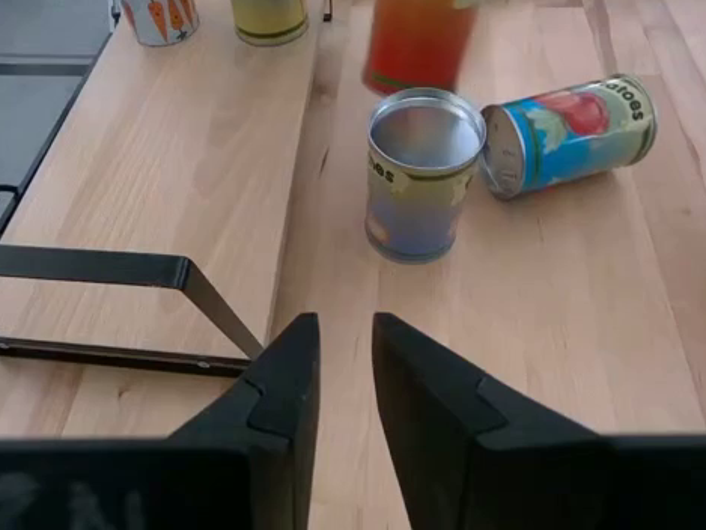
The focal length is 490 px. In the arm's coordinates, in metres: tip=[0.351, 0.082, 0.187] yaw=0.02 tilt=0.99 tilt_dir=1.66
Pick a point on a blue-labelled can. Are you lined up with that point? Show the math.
Blue-labelled can: pixel (428, 128)
Where the gripper would land if it went straight down: (359, 501)
Gap right in the picture ≈ 0.053 m
Gap up in the picture ≈ 0.180 m
Picture right, in the arm's axes = (cos(yaw), sin(yaw)) = (cos(0.02), sin(0.02)) = (1.000, 0.020)
Picture up, in the arm's axes = (-sin(yaw), cos(yaw)) = (-0.020, 1.000)
Move = gap right * picture right + gap up * picture up = 0.053 * (1.000, 0.020) + 0.180 * (-0.020, 1.000) = (0.049, 0.181) m
Target = tip + move = (0.351, 0.082) + (0.049, 0.181) = (0.400, 0.263) m
Length of the move = sqrt(0.049^2 + 0.181^2) = 0.188 m
Lined up (within 0.02 m)? 0.188 >= 0.02, so no
